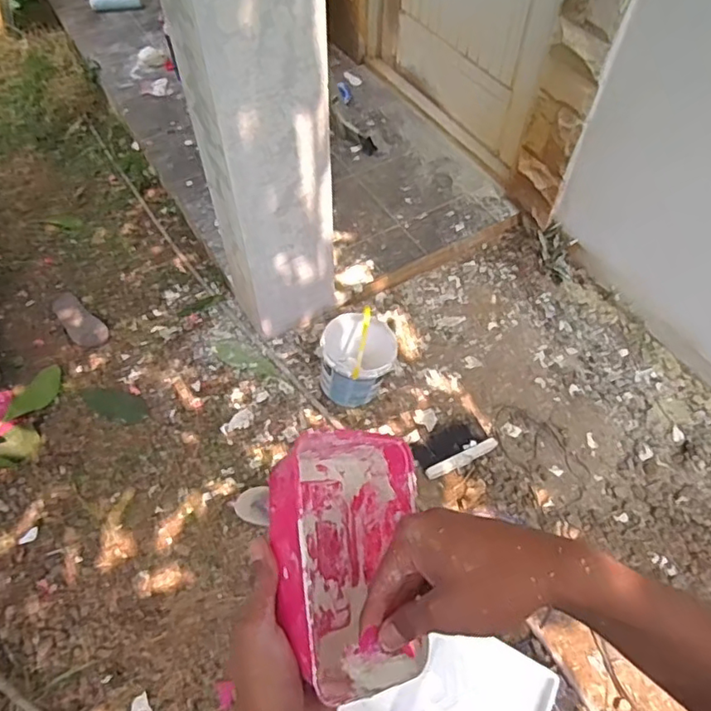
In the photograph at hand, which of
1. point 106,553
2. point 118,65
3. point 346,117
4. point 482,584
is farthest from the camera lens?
point 118,65

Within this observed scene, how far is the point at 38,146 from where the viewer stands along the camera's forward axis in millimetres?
2191

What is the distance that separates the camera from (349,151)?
2.120 meters

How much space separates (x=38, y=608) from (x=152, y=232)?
47.62 inches

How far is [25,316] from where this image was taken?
1749mm

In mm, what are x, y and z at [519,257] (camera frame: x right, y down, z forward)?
(545, -327, 1914)

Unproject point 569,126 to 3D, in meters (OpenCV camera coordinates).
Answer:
(0.599, -0.641, 1.608)

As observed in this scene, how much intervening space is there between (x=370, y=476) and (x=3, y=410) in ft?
4.643

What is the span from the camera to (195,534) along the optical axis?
1410 mm

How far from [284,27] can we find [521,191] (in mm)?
1096

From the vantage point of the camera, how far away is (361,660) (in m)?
0.376

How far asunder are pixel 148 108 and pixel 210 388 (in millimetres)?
1247

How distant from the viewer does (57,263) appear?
1.902m

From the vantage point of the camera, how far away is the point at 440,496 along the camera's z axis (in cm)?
147.9

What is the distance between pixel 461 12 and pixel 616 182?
0.808 meters

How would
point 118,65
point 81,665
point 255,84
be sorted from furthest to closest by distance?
point 118,65 > point 81,665 > point 255,84

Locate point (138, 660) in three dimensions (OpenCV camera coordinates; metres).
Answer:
(-0.470, 0.661, 1.247)

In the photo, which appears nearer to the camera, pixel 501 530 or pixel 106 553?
pixel 501 530

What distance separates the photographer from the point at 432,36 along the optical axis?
207.4cm

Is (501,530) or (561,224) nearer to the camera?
(501,530)

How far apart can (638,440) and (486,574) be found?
1.437m

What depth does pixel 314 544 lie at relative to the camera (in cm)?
43.6

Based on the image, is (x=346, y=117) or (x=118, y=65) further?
(x=118, y=65)
